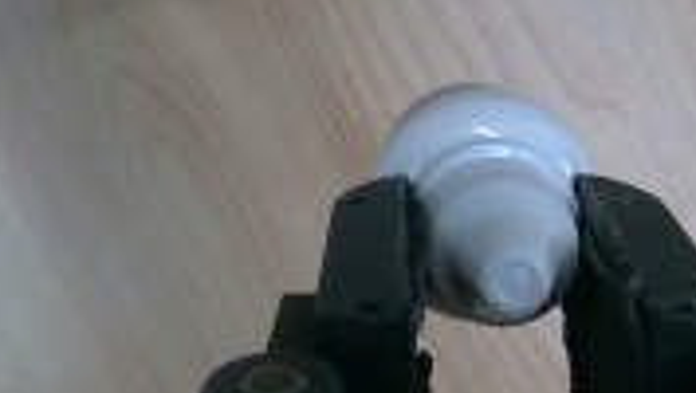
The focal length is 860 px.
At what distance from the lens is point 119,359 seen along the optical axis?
268mm

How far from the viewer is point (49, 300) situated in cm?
26.6

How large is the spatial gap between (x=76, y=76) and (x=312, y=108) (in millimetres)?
69

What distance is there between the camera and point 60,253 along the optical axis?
26.4 centimetres

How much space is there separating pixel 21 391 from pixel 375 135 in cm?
13.4

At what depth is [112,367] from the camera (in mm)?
268

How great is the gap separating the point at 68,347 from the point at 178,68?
3.61 inches

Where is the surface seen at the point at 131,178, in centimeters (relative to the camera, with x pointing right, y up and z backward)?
(-6.4, 0.5, -26.0)

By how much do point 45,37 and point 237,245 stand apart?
0.082 m

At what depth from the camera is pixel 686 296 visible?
78 millimetres

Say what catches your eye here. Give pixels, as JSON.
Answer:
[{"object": "bulb", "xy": [489, 194]}]

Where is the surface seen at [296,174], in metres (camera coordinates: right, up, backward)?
(-0.015, 0.006, -0.258)

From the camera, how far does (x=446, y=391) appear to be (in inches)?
10.46

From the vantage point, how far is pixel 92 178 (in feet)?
0.856

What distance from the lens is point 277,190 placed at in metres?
0.259
